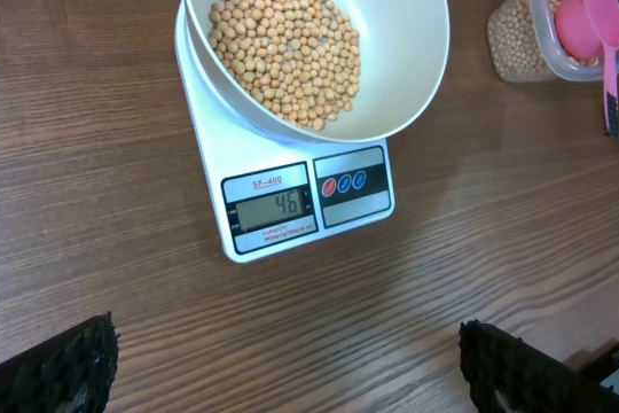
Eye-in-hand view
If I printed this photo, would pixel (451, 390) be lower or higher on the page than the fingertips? lower
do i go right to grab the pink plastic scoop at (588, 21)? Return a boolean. true
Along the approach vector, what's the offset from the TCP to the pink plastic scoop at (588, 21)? 33.2 centimeters
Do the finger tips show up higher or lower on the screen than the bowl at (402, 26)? lower
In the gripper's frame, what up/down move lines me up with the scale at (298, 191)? down 3.9 centimeters
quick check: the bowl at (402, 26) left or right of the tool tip right
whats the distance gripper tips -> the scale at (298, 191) 18.8 centimeters
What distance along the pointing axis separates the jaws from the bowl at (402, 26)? 21.9 centimeters
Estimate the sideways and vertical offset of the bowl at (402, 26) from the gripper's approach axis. right 7.4 centimeters / up 7.1 centimeters
